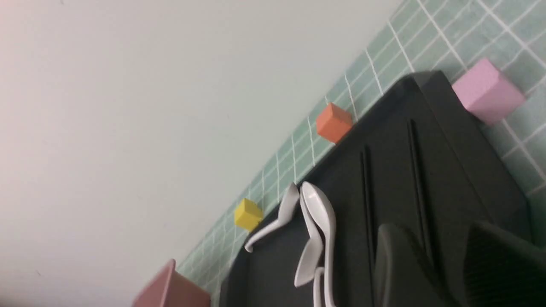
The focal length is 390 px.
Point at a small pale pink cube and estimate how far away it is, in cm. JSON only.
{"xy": [489, 96], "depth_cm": 29.8}
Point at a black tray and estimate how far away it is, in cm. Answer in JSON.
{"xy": [412, 173], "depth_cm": 36.6}
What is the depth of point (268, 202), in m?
0.640
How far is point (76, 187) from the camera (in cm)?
76.1
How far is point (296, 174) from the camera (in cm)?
59.1
